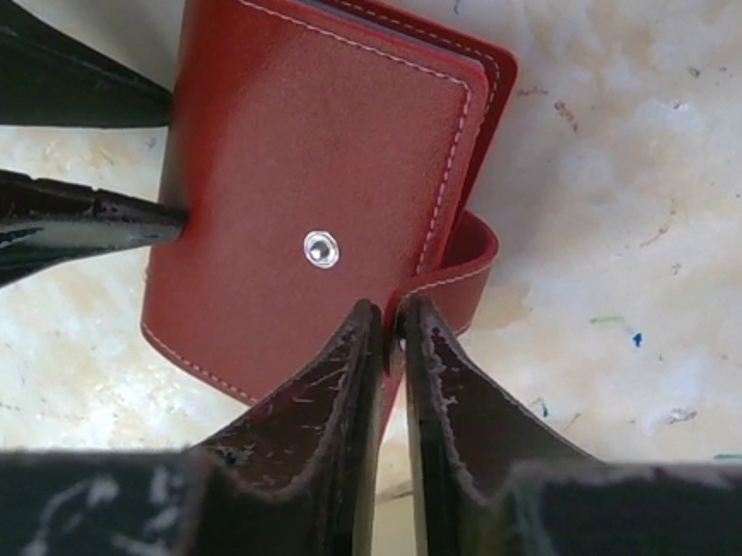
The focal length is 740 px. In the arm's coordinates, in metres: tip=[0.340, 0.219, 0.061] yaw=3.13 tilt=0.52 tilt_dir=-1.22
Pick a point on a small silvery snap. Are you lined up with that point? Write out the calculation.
Small silvery snap: at (320, 247)
Spot straight below the gripper: (407, 283)
Gap right in the picture: about -0.021 m
Gap up in the picture: about 0.005 m
Picture right, in the arm's axes = (cos(yaw), sin(yaw)) = (cos(3.13), sin(3.13)) = (-1.000, 0.012)
Picture up, in the arm's axes = (-sin(yaw), cos(yaw)) = (-0.012, -1.000)
Move = gap right * picture right + gap up * picture up = -0.021 * (-1.000, 0.012) + 0.005 * (-0.012, -1.000) = (0.021, -0.005) m
Target = tip + move = (0.340, 0.219) + (0.021, -0.005) = (0.361, 0.214) m
Length of the move = sqrt(0.021^2 + (-0.005)^2) = 0.022 m
Lined up (within 0.02 m)? 0.022 >= 0.02, so no
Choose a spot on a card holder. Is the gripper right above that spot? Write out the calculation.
Card holder: at (341, 101)
Spot straight below the gripper: (407, 283)
Gap right in the picture: about -0.014 m
Gap up in the picture: about 0.039 m
Picture right, in the arm's axes = (cos(yaw), sin(yaw)) = (cos(3.13), sin(3.13)) = (-1.000, 0.012)
Picture up, in the arm's axes = (-sin(yaw), cos(yaw)) = (-0.012, -1.000)
Move = gap right * picture right + gap up * picture up = -0.014 * (-1.000, 0.012) + 0.039 * (-0.012, -1.000) = (0.014, -0.039) m
Target = tip + move = (0.340, 0.219) + (0.014, -0.039) = (0.354, 0.180) m
Length of the move = sqrt(0.014^2 + (-0.039)^2) = 0.041 m
Lined up (within 0.02 m)? 0.041 >= 0.02, so no
